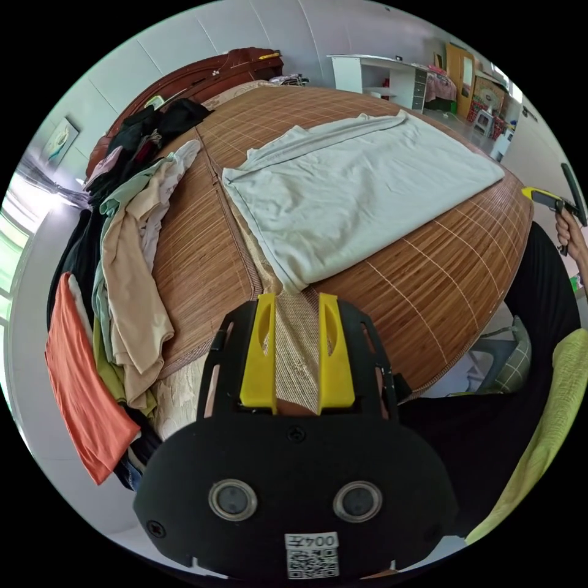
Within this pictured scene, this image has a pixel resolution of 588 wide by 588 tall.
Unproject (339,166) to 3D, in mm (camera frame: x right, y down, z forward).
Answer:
(77, -233, 246)

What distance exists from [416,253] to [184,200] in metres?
0.488

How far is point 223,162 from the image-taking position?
1.118ft

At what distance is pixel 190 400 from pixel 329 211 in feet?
1.011

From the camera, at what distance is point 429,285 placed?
14.9cm

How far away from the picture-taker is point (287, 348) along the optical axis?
16.3 cm

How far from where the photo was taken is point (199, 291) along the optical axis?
0.239m

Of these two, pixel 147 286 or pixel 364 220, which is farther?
pixel 147 286

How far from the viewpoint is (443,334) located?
5.19 inches

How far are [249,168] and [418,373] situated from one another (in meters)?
0.418

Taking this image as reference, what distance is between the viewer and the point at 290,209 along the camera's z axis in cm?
22.8

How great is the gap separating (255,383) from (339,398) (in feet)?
0.115

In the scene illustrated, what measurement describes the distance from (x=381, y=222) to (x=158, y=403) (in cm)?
42.8

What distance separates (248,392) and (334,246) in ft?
0.572

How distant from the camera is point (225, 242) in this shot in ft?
0.829

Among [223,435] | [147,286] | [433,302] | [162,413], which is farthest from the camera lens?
[147,286]

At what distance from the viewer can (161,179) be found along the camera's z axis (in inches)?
11.59

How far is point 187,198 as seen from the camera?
1.104 feet

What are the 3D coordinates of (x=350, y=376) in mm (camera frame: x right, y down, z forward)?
(24, 33, 69)

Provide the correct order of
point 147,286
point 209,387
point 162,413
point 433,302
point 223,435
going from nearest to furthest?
point 223,435 → point 209,387 → point 433,302 → point 162,413 → point 147,286

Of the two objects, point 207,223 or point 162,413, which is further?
point 207,223

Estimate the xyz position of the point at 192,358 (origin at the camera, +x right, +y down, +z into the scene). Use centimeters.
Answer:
(-13.9, 7.9, 20.3)
